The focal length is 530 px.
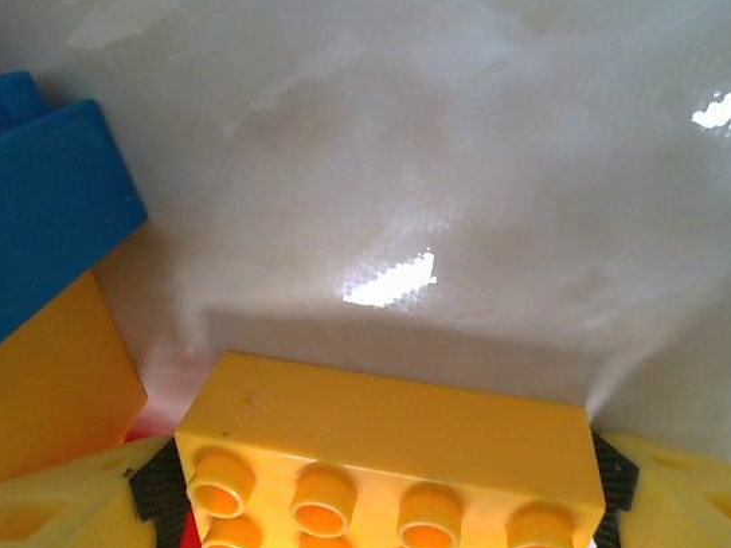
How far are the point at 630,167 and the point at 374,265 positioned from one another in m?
0.038

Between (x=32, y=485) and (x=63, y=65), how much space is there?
5.8 centimetres

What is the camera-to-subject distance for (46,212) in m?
0.066

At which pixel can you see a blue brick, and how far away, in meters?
[35,215], 0.065 meters

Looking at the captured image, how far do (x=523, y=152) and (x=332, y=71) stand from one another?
2.7 centimetres

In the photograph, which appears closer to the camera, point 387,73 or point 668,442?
point 387,73

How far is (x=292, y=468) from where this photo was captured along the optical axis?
80mm

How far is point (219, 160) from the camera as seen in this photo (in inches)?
3.03

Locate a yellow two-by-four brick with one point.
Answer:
(387, 449)

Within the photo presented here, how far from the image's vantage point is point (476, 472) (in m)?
0.077

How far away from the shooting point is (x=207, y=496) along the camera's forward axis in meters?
0.083

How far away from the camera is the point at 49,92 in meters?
0.076

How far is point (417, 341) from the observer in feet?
0.289

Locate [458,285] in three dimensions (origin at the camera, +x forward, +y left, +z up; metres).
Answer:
(0.080, -0.014, -0.002)

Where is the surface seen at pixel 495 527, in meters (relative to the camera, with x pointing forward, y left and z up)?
(0.079, -0.019, -0.038)

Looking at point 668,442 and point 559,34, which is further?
point 668,442

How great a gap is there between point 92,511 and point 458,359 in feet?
0.184

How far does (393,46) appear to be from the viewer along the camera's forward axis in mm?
64

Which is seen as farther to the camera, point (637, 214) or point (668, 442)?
point (668, 442)
